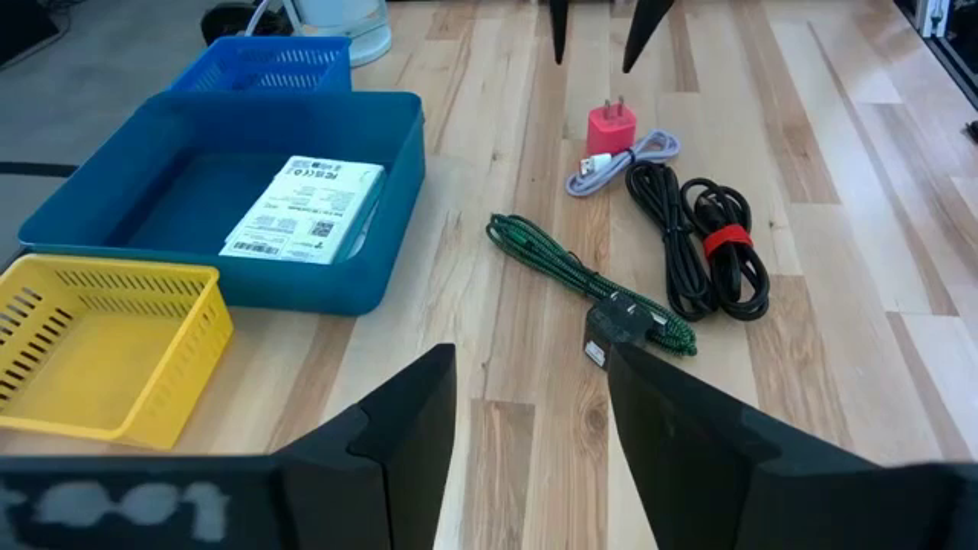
> Locate the small black power adapter relative to the gripper fingertips. Express the answer as x, y, z in centimeters on the camera axes x right, y down, z forward.
(6.4, 0.5, 17.8)
> Could you work out the 3D offset from the gripper's fingertips to the red plug? Three numbers please, in centimeters, along the camera axes: x right, y down, z forward.
(9.1, -15.5, 30.1)
